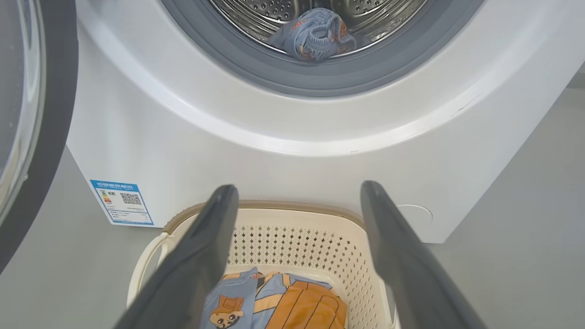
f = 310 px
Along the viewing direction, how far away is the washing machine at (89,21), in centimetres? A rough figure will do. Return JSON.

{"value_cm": 29}

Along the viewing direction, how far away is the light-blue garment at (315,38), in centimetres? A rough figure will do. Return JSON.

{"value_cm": 37}

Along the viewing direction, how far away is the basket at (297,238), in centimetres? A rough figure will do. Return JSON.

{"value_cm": 48}

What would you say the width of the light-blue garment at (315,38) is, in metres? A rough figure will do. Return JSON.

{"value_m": 0.06}

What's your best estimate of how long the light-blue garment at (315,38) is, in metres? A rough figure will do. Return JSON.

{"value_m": 0.09}

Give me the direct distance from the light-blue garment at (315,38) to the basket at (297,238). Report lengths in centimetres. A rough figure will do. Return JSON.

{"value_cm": 29}

